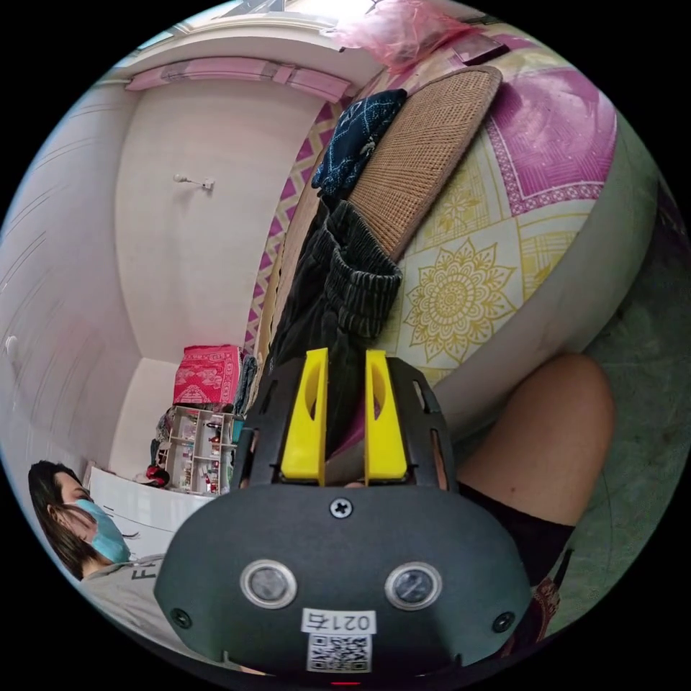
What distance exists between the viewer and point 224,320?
2766mm

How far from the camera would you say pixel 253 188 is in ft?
5.16

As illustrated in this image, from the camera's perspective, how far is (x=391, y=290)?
21.6 centimetres

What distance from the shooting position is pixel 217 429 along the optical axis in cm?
280.3

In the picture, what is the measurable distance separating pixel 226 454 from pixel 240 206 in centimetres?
342.3

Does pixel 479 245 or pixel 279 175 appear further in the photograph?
pixel 279 175

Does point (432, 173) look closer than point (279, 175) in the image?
Yes

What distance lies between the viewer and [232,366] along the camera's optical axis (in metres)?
3.02

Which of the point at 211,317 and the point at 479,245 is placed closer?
the point at 479,245

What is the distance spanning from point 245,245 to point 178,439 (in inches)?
117.81

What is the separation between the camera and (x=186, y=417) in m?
2.68

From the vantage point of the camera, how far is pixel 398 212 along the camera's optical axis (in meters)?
0.23

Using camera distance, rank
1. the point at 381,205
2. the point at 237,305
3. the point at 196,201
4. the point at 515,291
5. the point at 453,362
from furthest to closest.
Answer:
1. the point at 237,305
2. the point at 196,201
3. the point at 381,205
4. the point at 453,362
5. the point at 515,291

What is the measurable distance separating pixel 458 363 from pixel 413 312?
0.07m

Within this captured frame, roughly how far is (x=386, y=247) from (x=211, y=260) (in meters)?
2.68

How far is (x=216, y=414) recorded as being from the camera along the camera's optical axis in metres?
2.85

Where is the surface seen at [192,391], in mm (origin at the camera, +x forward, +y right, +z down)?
(2619, -2419, 609)

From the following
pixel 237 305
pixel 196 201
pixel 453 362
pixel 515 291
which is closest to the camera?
pixel 515 291

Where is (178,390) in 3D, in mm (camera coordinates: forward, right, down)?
(2533, -2665, 592)

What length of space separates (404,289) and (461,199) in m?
0.12

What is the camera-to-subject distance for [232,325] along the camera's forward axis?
286.7 centimetres

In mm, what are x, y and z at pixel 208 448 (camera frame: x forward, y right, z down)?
(2607, -2222, 1508)

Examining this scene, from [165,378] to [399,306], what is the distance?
430.0 centimetres
